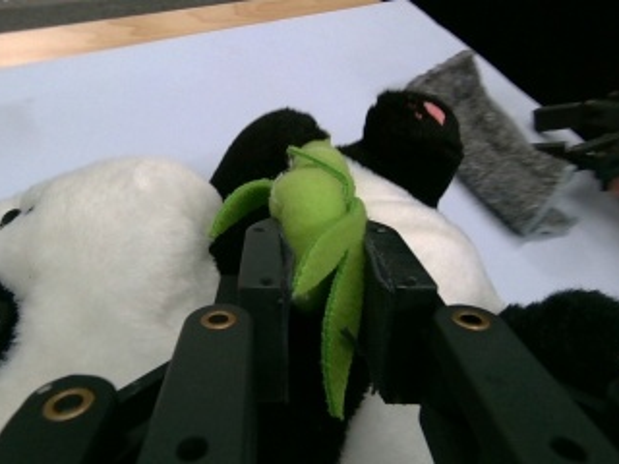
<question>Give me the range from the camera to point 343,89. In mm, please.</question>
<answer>About 382 millimetres.</answer>
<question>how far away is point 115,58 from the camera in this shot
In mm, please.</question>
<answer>About 309 millimetres.</answer>
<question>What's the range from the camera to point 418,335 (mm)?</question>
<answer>About 78 millimetres.</answer>
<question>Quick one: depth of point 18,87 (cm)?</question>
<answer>About 26.5 centimetres.</answer>
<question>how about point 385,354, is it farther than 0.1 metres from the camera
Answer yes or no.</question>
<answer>No.</answer>
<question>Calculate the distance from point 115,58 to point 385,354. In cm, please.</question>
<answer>About 32.1 centimetres.</answer>
